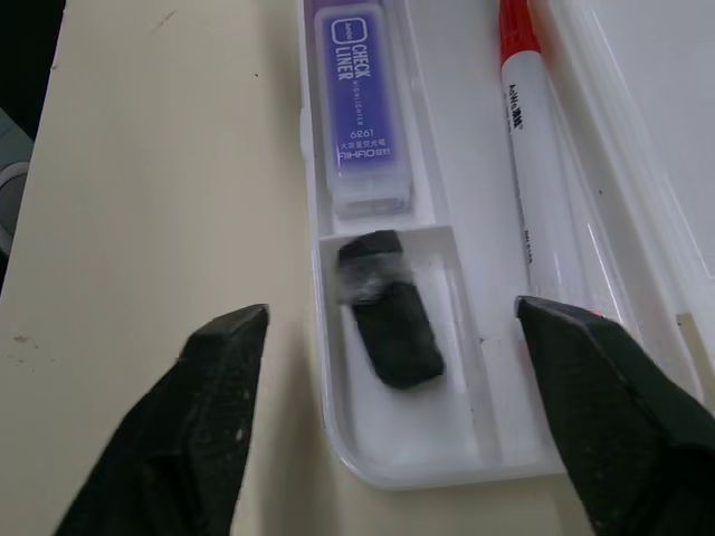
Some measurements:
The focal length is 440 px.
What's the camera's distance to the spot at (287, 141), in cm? 15
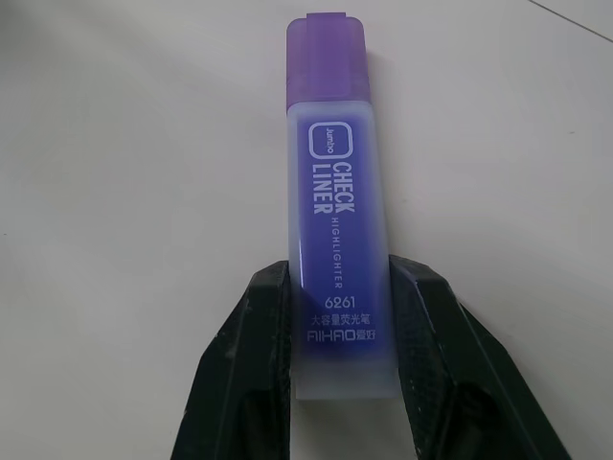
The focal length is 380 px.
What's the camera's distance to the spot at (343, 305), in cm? 9
